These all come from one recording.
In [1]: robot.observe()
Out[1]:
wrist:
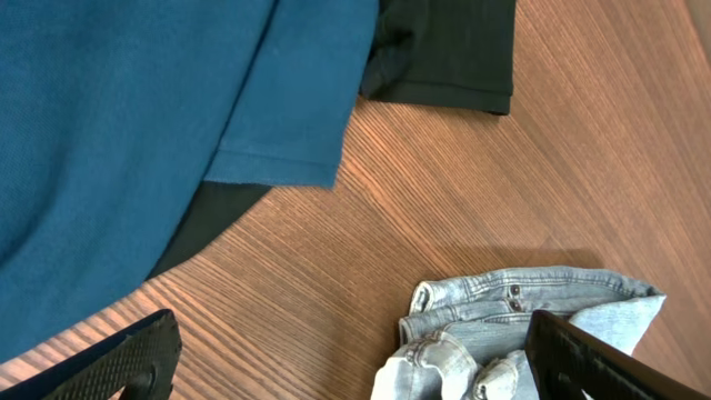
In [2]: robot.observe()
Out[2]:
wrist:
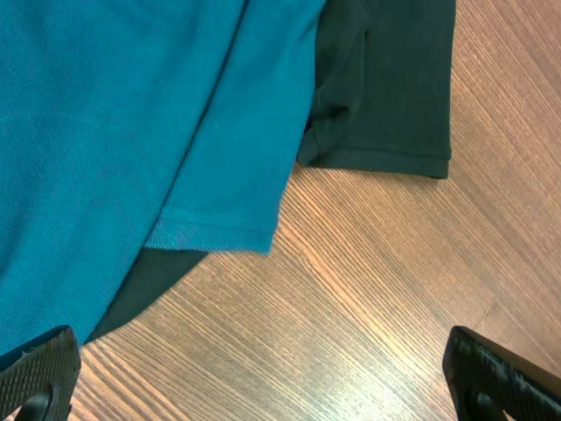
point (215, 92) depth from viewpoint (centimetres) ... 22.2
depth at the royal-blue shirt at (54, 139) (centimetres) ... 18.3
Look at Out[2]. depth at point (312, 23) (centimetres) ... 23.8
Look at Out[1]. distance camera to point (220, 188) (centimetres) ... 20.7
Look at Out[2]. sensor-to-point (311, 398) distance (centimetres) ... 26.9
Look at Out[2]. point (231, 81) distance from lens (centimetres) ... 22.3
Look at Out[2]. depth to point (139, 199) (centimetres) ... 20.6
